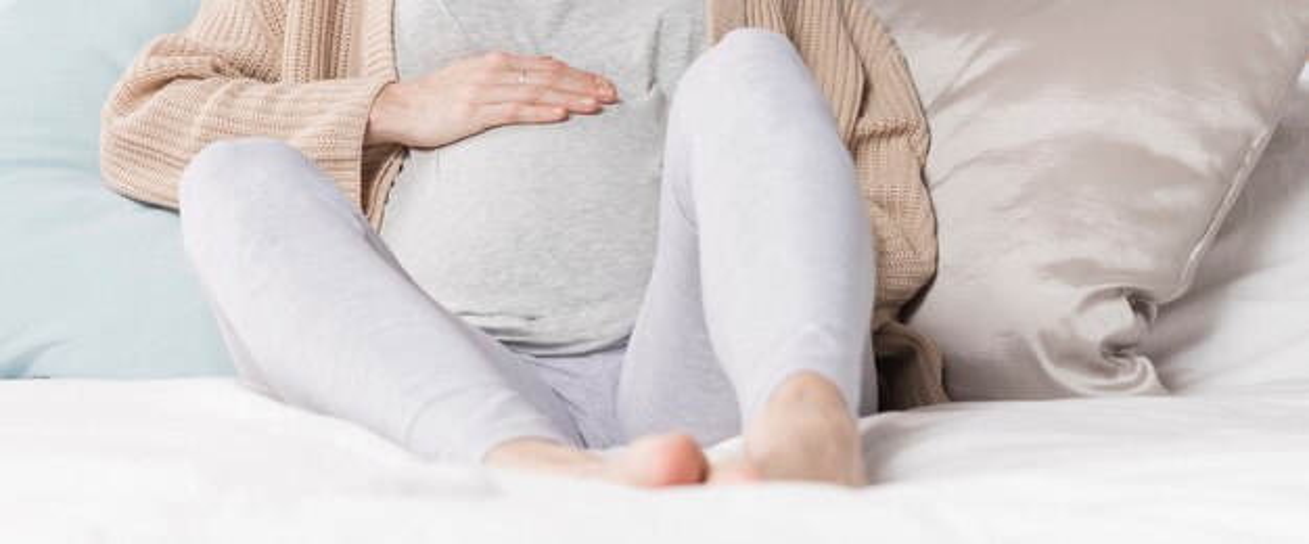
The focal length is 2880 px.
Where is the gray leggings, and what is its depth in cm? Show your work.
Location: (691, 319)
Edges: (220, 325), (866, 250)
Apparent size = √((866 - 220)² + (325 - 250)²) = 650 px
Real size ≈ 42.0 cm
Depth = focal length · real size / apparent size = 2880 · 42.0 / 650 = 186.1 cm
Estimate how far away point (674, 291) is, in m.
1.946
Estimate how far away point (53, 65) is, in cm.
265.7
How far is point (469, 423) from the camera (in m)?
1.759
